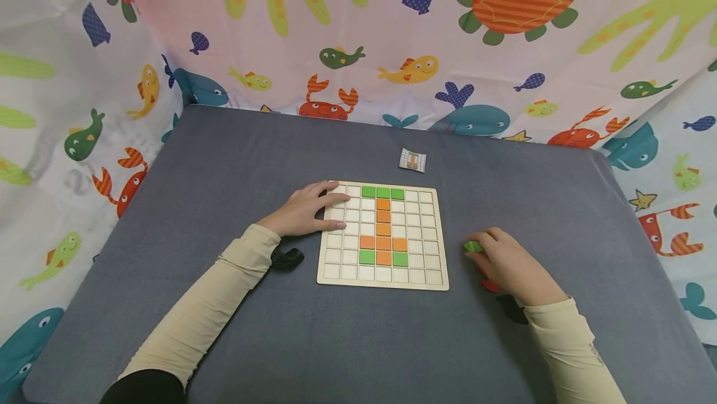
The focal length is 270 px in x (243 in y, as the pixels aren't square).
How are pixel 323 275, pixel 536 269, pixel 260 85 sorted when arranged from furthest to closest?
pixel 260 85 → pixel 323 275 → pixel 536 269

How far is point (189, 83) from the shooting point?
595 mm

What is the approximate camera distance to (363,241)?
19.03 inches

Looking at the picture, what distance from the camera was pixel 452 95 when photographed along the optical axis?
1.870ft

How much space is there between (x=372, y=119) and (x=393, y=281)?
41.0 centimetres

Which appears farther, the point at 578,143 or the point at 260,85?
the point at 578,143

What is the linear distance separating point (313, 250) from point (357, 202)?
0.132 meters

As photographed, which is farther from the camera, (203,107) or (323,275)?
(203,107)

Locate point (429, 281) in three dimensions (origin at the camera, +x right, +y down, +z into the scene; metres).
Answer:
(0.122, 0.147, 0.457)

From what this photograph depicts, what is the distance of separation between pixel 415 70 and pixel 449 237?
0.363 m

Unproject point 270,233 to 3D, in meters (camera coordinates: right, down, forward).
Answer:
(-0.129, 0.052, 0.403)

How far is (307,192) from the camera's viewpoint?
499 mm

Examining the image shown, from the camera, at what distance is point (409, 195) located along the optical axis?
1.787 ft

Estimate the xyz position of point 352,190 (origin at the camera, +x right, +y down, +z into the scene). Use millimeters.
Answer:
(-8, -25, 539)

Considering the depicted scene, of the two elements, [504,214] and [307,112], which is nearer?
[504,214]

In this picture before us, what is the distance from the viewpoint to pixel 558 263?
49.9cm

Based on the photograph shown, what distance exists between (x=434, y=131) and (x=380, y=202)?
0.262m

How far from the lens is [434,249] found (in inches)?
19.22

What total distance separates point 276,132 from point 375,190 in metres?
0.273

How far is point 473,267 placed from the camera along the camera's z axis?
0.468 m

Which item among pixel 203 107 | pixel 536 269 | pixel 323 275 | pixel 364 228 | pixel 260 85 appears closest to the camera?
pixel 536 269

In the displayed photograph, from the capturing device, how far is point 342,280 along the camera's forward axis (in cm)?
44.5

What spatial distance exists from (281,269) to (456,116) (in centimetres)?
51.0
